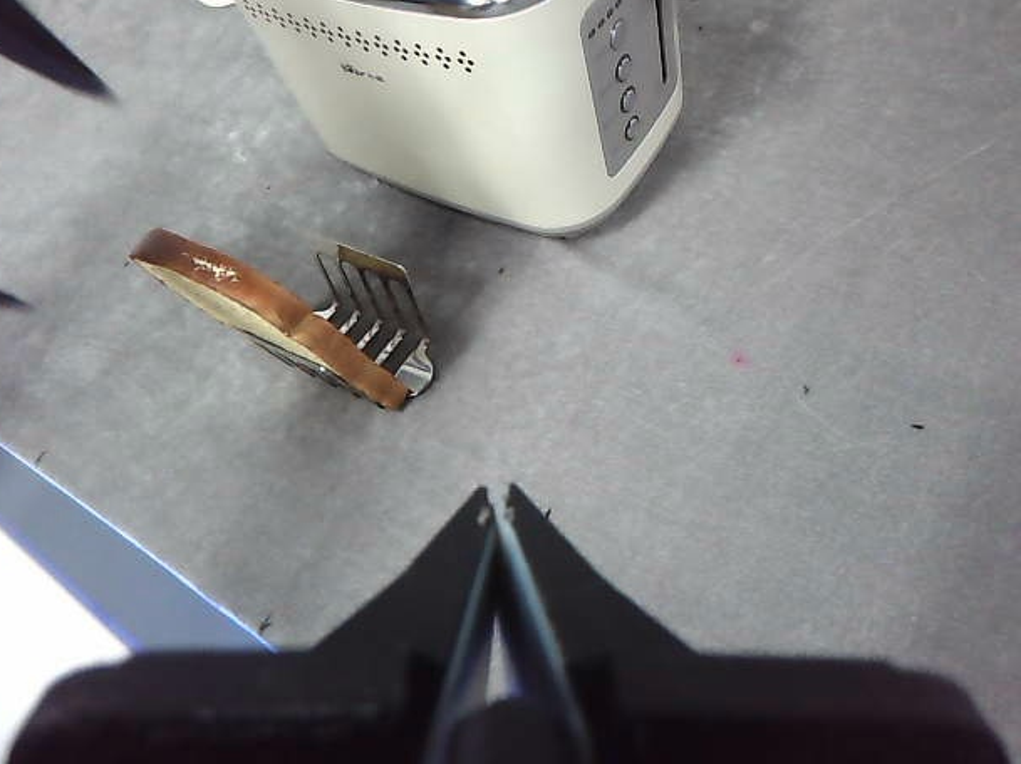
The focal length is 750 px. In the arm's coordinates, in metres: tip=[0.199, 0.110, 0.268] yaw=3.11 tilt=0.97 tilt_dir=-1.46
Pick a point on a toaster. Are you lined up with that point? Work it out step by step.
Toaster: at (508, 89)
Going straight down, the gripper lands at: (616, 746)
Error right in the picture: about -0.019 m
Error up in the picture: about 0.269 m
Picture right, in the arm's axes = (cos(yaw), sin(yaw)) = (cos(3.11), sin(3.11)) = (-1.000, 0.032)
Picture up, in the arm's axes = (-sin(yaw), cos(yaw)) = (-0.032, -1.000)
Move = error right * picture right + error up * picture up = -0.019 * (-1.000, 0.032) + 0.269 * (-0.032, -1.000) = (0.010, -0.270) m
New position = tip + move = (0.199, 0.110) + (0.010, -0.270) = (0.209, -0.160) m
Length of the move = sqrt(0.010^2 + (-0.270)^2) = 0.270 m
Lined up (within 0.02 m)? 0.270 >= 0.02, so no
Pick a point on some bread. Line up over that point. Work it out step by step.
Bread: at (243, 299)
Going straight down, the gripper lands at: (616, 746)
Error right in the picture: about -0.144 m
Error up in the picture: about 0.169 m
Picture right, in the arm's axes = (cos(yaw), sin(yaw)) = (cos(3.11), sin(3.11)) = (-1.000, 0.032)
Picture up, in the arm's axes = (-sin(yaw), cos(yaw)) = (-0.032, -1.000)
Move = error right * picture right + error up * picture up = -0.144 * (-1.000, 0.032) + 0.169 * (-0.032, -1.000) = (0.139, -0.174) m
New position = tip + move = (0.199, 0.110) + (0.139, -0.174) = (0.338, -0.064) m
Length of the move = sqrt(0.139^2 + (-0.174)^2) = 0.223 m
Lined up to begin with (within 0.02 m)? 0.223 >= 0.02, so no
